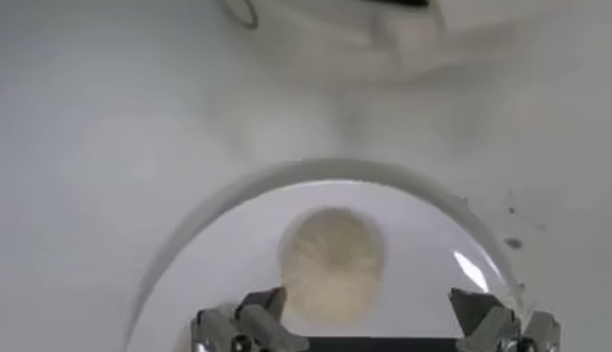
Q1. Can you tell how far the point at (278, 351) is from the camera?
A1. 14.7 cm

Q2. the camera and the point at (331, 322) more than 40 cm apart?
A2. nope

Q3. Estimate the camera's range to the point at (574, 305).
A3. 35.8 cm

